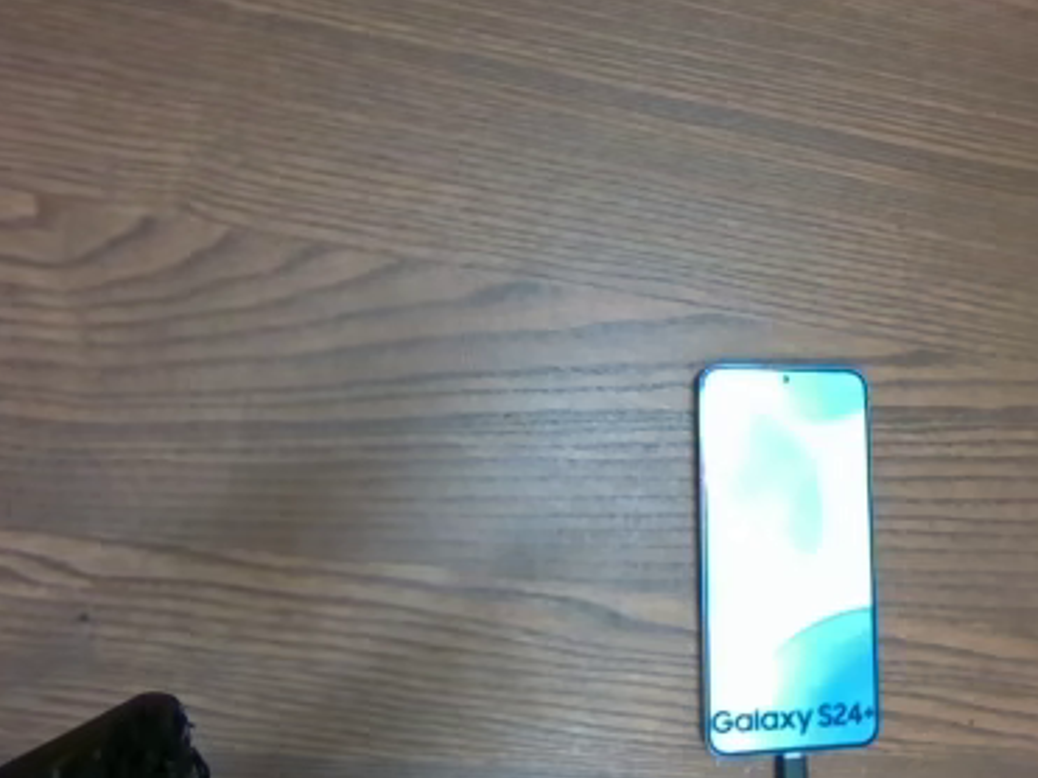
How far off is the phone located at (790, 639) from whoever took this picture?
37.1 centimetres
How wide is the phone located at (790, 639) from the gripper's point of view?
7.2 centimetres
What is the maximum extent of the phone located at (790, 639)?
15.6 centimetres
